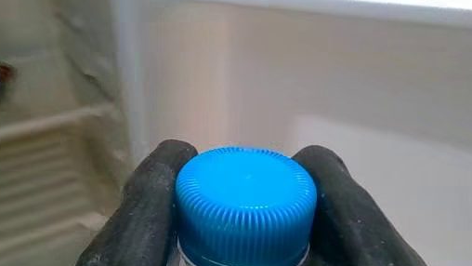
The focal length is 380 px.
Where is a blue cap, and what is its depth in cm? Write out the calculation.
Location: (244, 200)
Opposite edges: (178, 214), (313, 214)
Apparent size = 313 - 178 = 135 px
True size ≈ 2.6 cm
Distance from the camera = focal length * true size / apparent size = 380 * 2.6 / 135 = 7.3 cm
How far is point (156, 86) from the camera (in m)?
0.232
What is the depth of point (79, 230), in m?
0.521
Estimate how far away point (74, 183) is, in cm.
58.2
